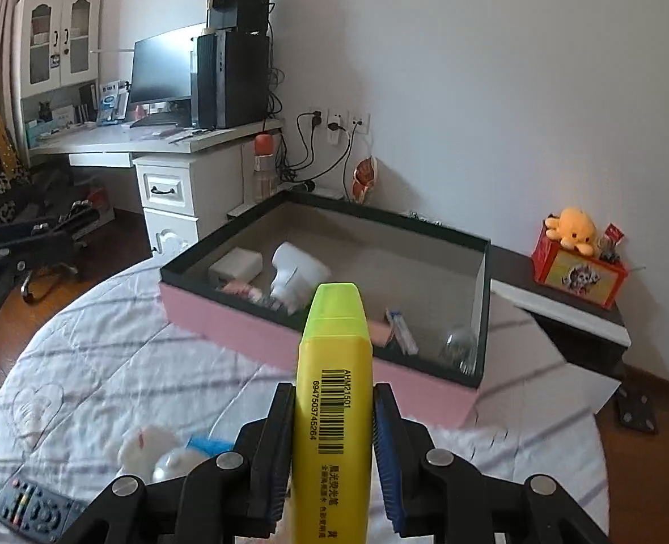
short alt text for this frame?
Gripper holding an item above a table

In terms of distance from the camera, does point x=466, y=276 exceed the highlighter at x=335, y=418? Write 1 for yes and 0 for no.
1

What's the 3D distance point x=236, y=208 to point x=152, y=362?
The estimated distance from point x=152, y=362 to point x=236, y=208 is 1049 mm.

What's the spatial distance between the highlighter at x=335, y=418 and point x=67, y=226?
The Euclidean distance from the highlighter at x=335, y=418 to point x=67, y=226 measures 183 mm.

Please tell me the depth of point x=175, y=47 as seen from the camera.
Measured from the camera, point x=175, y=47 is 1200 mm away.

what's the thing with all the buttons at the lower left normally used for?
controlling a TV or similar device

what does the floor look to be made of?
It looks like reddish-brown wood.

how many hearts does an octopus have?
An octopus has three hearts.

